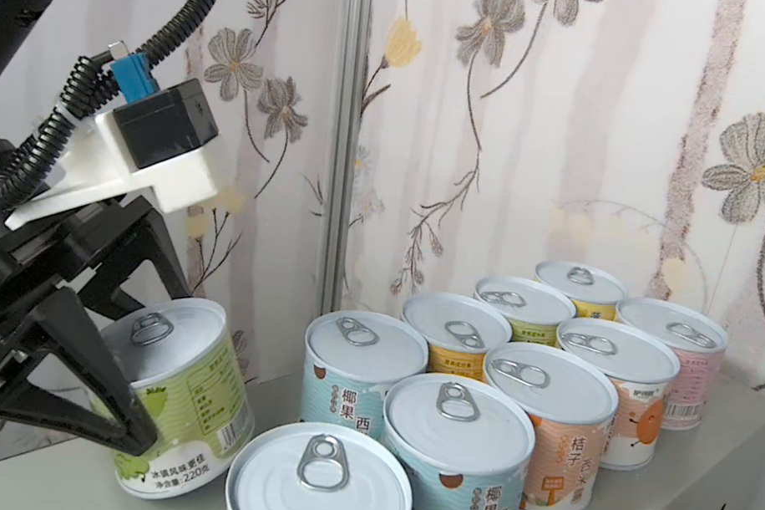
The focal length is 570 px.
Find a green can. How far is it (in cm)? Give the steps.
Position in the image: (200, 419)
Edges: (148, 308), (195, 488)
Size in pixels = √((195 - 148)² + (488 - 308)²) = 186 px
True size ≈ 8.9 cm
Depth = focal length × true size / size in pixels = 570 × 8.9 / 186 = 27.3 cm
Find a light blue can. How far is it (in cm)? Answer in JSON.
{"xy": [346, 395], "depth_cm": 31.2}
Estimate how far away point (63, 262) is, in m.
0.265
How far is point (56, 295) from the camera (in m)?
0.233
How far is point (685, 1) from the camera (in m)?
0.565
